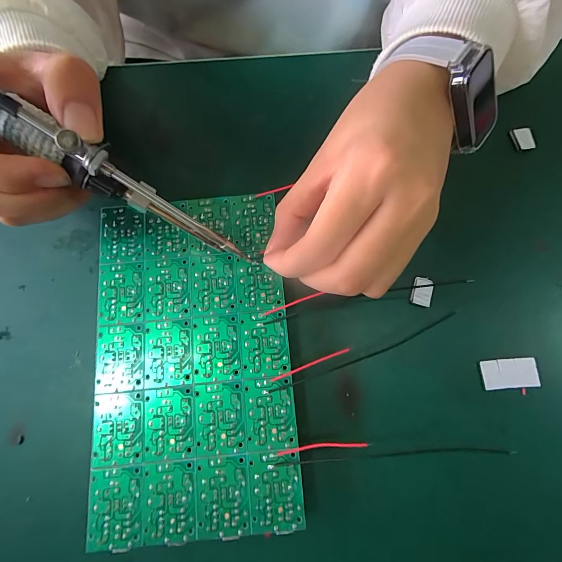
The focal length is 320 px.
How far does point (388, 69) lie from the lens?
0.525 ft

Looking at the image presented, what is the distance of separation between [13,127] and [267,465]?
0.591 ft

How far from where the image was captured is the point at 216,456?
0.16 metres

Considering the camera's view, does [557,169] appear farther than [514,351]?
Yes

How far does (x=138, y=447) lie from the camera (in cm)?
16.0

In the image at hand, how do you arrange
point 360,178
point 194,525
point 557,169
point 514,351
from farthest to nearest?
point 557,169 > point 514,351 > point 194,525 > point 360,178

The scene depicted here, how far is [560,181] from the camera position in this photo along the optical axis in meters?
0.21

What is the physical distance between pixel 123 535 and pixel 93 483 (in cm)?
2.7

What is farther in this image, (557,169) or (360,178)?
(557,169)

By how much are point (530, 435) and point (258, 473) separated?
145 mm

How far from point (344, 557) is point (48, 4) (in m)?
0.34

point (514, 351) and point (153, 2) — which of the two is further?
point (153, 2)

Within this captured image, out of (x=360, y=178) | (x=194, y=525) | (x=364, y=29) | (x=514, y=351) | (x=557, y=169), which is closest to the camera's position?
(x=360, y=178)

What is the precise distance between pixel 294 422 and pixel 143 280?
11.2 cm

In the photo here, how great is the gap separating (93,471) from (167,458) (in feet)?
0.12

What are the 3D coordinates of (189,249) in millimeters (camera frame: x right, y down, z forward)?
(-53, -18, 183)

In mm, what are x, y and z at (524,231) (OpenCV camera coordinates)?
(155, -32, 205)

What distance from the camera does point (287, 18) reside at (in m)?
0.25

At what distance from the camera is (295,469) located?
0.517ft

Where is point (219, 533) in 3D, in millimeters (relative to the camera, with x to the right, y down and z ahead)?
(-29, 119, 151)

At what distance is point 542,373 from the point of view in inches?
7.04

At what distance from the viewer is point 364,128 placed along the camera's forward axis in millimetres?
136

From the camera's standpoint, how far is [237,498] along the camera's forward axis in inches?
6.09
